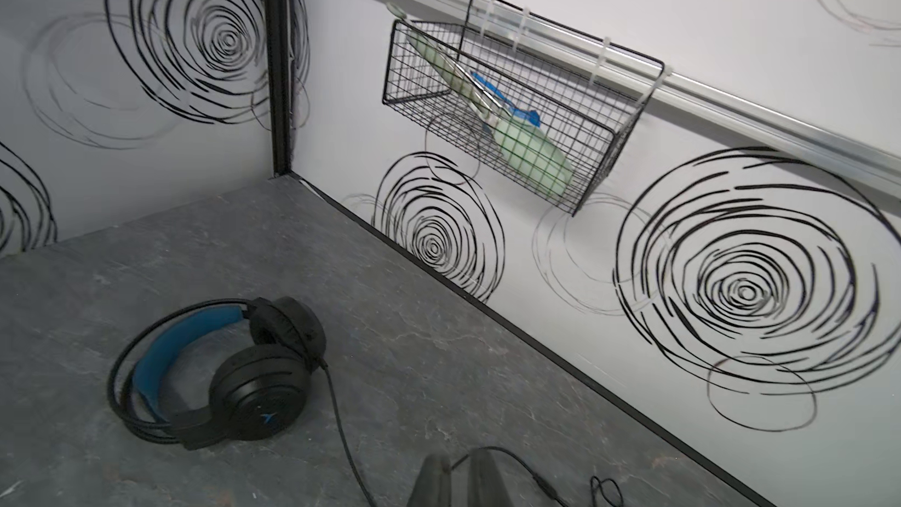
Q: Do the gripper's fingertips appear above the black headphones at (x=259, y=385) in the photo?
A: No.
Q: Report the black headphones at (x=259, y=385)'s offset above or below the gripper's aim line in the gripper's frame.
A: Move 18.9 cm down.
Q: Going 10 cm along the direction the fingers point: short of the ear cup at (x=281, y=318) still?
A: Yes.
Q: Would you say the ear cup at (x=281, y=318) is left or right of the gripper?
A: The ear cup at (x=281, y=318)? left.
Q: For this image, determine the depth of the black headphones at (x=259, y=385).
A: 37.5 cm, roughly.
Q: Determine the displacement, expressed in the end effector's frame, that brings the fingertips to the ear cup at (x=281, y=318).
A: The gripper should go 20.5 cm left, 16.8 cm down and 30.0 cm forward.
